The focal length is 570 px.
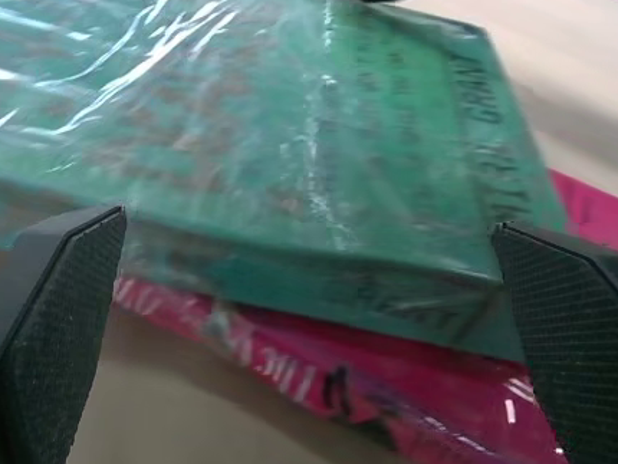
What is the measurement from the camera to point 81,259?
0.08m

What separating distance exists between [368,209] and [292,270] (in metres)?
0.03

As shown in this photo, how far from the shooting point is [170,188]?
0.447 feet

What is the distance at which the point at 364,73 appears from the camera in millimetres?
204

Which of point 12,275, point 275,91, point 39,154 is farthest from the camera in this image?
point 275,91

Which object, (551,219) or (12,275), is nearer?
(12,275)

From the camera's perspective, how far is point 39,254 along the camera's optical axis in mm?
72

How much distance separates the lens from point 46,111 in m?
0.14

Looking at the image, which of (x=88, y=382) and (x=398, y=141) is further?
(x=398, y=141)

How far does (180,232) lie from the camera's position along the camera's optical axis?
5.19 inches

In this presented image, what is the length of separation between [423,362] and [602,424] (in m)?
0.08

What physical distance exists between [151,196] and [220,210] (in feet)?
0.06

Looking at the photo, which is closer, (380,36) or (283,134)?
(283,134)

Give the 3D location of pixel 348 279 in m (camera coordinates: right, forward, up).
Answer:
(0.009, 0.142, -0.011)

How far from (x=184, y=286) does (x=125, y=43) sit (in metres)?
0.09

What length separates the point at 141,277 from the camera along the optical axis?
142 millimetres

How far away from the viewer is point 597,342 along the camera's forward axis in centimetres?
7.9

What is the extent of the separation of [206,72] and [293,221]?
6.8cm

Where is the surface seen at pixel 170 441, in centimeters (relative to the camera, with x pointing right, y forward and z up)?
(-3.4, 13.7, -5.1)

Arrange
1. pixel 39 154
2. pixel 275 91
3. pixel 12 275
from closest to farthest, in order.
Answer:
pixel 12 275
pixel 39 154
pixel 275 91

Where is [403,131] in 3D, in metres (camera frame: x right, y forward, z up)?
(0.030, 0.184, 0.032)

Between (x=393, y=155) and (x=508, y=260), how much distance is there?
0.247ft

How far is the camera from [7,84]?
0.14 m
